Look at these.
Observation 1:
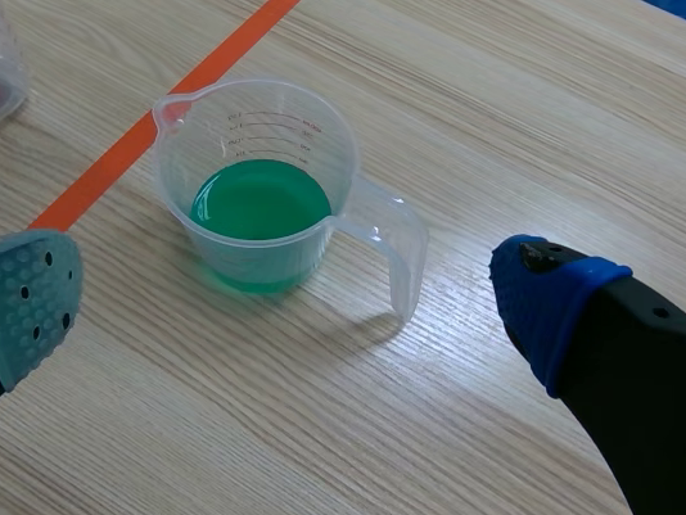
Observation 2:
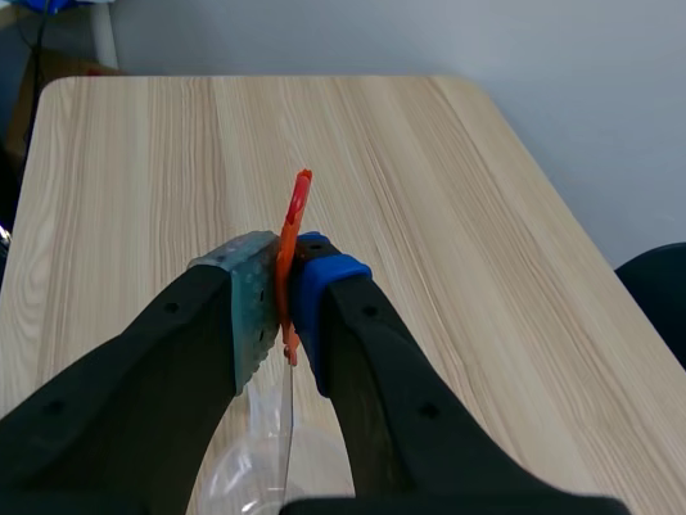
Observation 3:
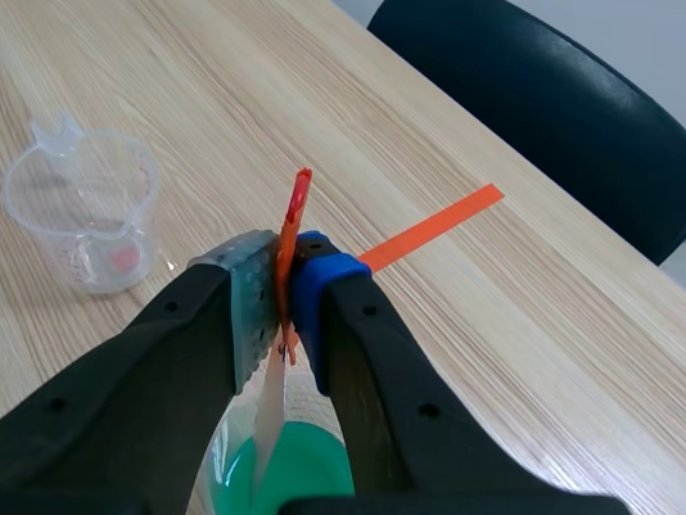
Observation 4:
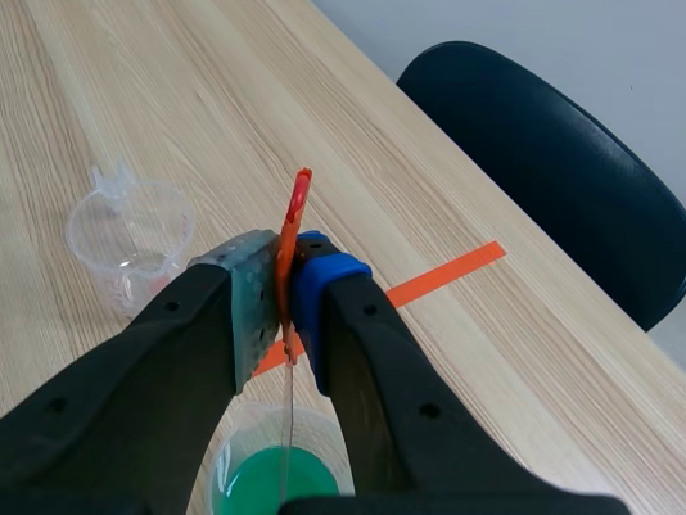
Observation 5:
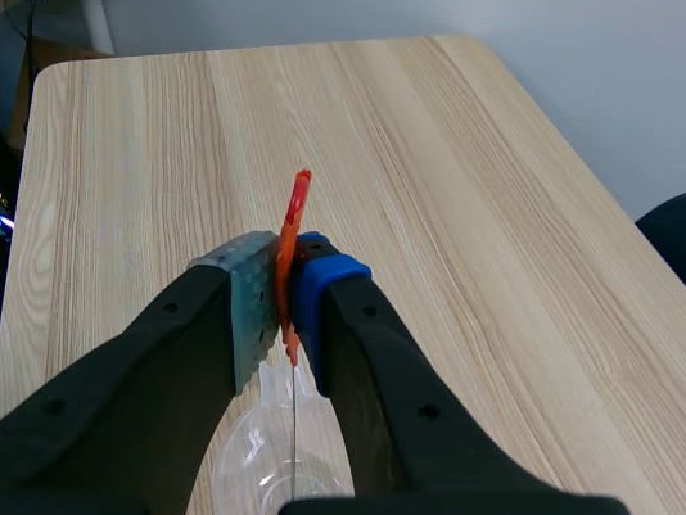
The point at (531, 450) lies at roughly 37.5 centimetres from the camera.
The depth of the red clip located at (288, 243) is 12.4 centimetres.
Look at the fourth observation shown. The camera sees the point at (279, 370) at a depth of 41.8 centimetres.
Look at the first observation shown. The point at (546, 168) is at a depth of 35.4 centimetres.
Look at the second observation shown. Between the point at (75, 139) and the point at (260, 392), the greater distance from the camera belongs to the point at (75, 139).
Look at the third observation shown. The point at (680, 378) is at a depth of 40.4 centimetres.
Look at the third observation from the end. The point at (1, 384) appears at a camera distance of 31.6 centimetres.
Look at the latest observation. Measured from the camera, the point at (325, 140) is 55.2 centimetres away.
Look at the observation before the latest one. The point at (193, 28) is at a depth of 68.4 centimetres.
